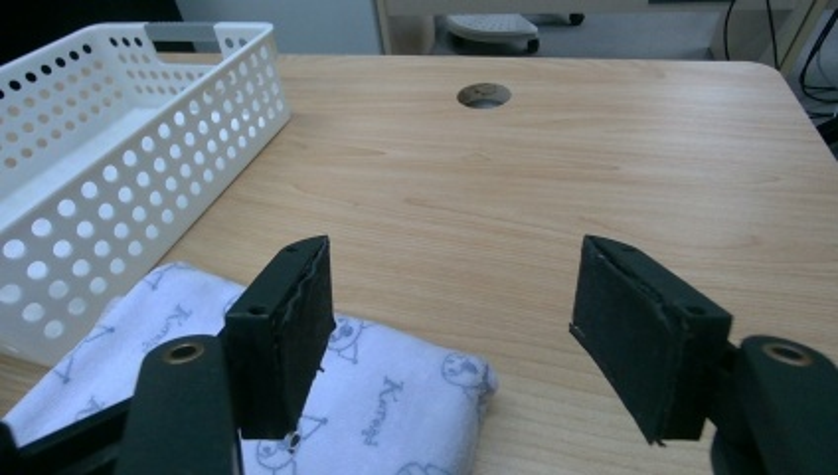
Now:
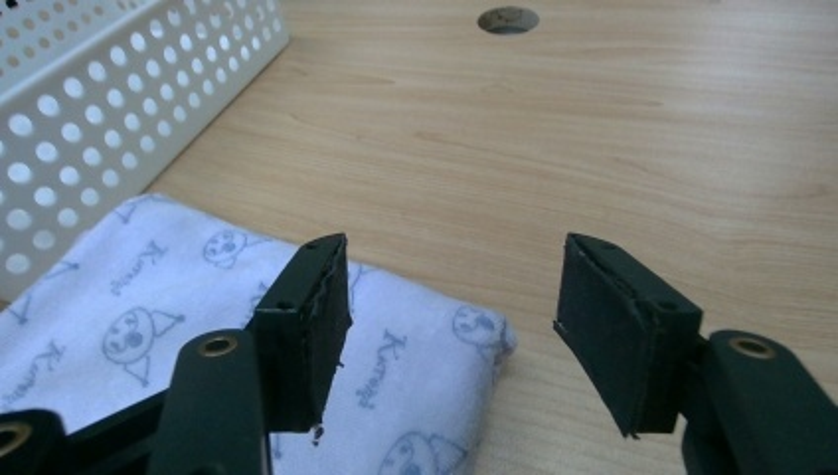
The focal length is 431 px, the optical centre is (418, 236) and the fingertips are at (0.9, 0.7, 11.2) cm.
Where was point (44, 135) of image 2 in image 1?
[84, 215]
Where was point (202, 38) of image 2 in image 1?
[216, 122]
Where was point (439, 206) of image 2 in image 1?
[428, 265]
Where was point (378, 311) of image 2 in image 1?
[379, 361]
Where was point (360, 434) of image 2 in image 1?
[366, 468]
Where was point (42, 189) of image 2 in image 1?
[79, 261]
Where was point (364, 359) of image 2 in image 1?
[367, 402]
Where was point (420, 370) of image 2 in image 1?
[416, 410]
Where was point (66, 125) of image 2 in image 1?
[102, 205]
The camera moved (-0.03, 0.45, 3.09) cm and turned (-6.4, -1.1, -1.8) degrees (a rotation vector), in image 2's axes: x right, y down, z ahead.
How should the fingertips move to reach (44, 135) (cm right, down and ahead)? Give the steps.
In image 1: (84, 215)
Lens distortion: small
Without the rotation = (84, 215) rotated by (6.4, 1.1, 1.8) degrees = (94, 157)
Disparity in x = 94 - 44 = 50 px
Pixels from centre = 94 - 418 = -324 px
Depth = (focal length · move right - pixels from centre · move ahead) / disparity = (431 · (-0.03) - (-324) · 3.09) / 50 = (-12.93 - (-1001.16)) / 50 = 988.23 / 50 = 19.8 cm
Right of the camera ≈ -17.4 cm
Down from the camera ≈ -4.7 cm
Offset = (right, down, depth) - fingertips = (-17.4, -4.7, 19.8) - (0.9, 0.7, 11.2) = (-18.3, -5.4, 8.6) cm
Between the fingers? no
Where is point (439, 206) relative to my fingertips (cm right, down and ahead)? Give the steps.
In image 1: (428, 265)
Lens distortion: small
Without the rotation = (428, 265) rotated by (6.4, 1.1, 1.8) degrees = (436, 217)
Disparity in y = 217 - 206 = 11 px
Pixels from centre = 217 - 236 = -19 px
Depth = (focal length · move down - pixels from centre · move ahead) / disparity = (431 · 0.45 - (-19) · 3.09) / 11 = (193.95 - (-58.71)) / 11 = 252.66 / 11 = 23.0 cm
Right of the camera = (x - centre x) · depth / focal length = (439 - 418) · 23.0 / 431 = 1.1 cm
Down from the camera = (y - centre y) · depth / focal length = (206 - 236) · 23.0 / 431 = -1.6 cm
Offset = (right, down, depth) - fingertips = (1.1, -1.6, 23.0) - (0.9, 0.7, 11.2) = (0.2, -2.3, 11.8) cm
Between the fingers? no
